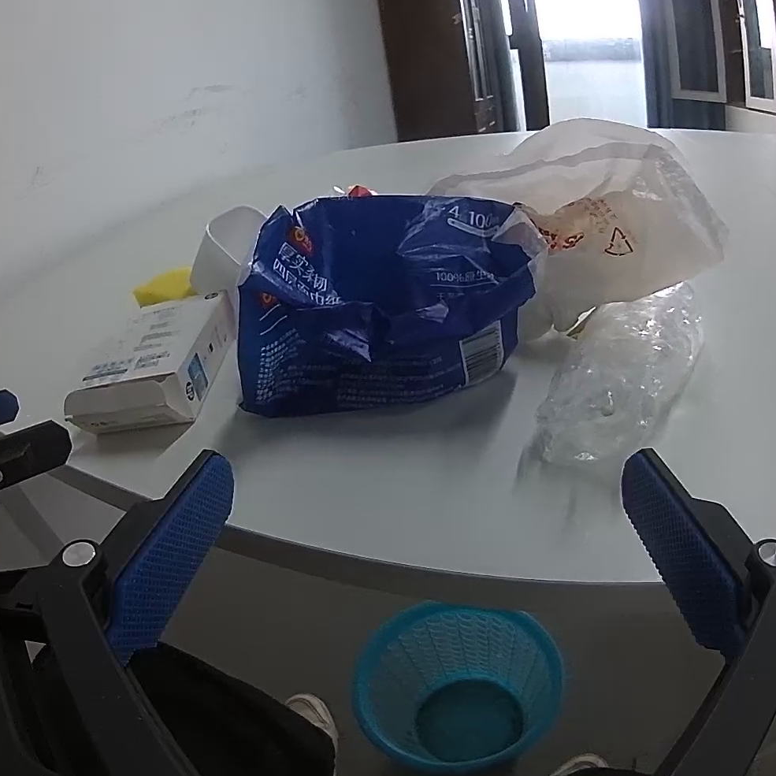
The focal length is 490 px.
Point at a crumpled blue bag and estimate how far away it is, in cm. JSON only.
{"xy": [384, 296], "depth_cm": 22.6}
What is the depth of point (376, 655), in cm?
55.8
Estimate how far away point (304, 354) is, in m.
0.216
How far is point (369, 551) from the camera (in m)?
0.160
